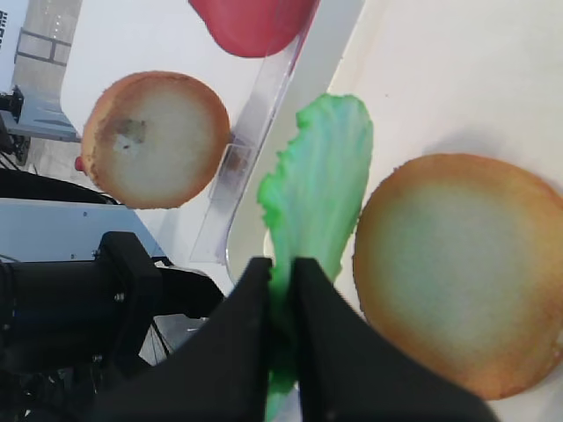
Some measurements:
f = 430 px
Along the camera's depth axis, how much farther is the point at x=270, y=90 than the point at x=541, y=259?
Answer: 5.2 inches
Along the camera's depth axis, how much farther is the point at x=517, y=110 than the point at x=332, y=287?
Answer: 3.3 inches
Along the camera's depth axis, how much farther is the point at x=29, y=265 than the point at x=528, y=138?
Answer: 8.0 inches
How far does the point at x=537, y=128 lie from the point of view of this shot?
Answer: 6.9 inches
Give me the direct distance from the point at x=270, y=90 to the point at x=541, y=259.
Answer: 7.7 inches
